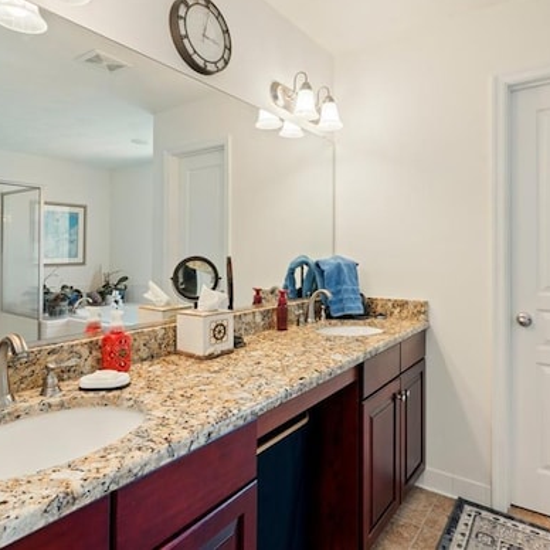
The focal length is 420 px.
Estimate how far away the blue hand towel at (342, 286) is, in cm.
229.7
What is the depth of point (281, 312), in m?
2.04
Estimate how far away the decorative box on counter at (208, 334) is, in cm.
146.5
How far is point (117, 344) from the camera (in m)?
1.26
